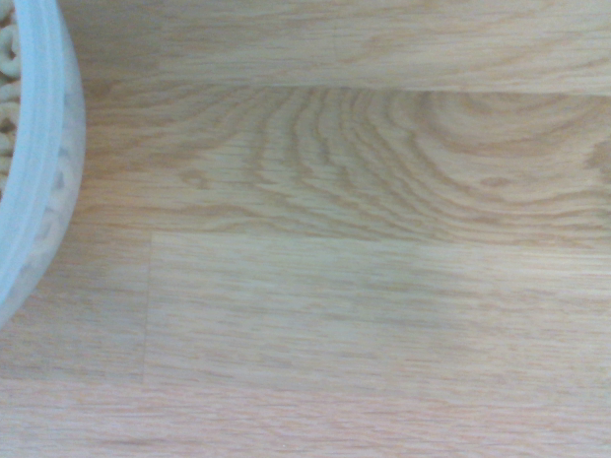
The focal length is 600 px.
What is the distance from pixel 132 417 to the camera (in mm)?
191

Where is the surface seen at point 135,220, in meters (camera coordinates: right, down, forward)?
(-0.055, -0.003, 0.196)

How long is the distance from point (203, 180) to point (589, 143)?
0.12 metres

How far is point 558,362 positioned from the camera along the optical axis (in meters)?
0.19

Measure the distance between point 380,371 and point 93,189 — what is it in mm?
110

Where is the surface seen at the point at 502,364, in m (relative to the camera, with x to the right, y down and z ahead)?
(0.061, 0.042, 0.188)

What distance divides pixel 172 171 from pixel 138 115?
0.87 inches

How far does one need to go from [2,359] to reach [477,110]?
17.2 cm

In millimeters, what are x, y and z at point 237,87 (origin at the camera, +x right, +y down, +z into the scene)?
(-23, -47, 197)

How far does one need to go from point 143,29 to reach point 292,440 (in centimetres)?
14.2

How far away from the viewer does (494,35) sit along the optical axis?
195 millimetres

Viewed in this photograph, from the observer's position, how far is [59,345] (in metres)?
0.19

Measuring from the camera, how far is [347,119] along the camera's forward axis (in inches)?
7.68

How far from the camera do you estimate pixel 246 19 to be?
0.20m

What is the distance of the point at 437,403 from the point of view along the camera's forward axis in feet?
0.62

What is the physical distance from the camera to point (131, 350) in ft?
0.63

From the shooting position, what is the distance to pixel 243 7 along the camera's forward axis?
199 mm

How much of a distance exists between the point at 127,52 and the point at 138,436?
0.409 ft
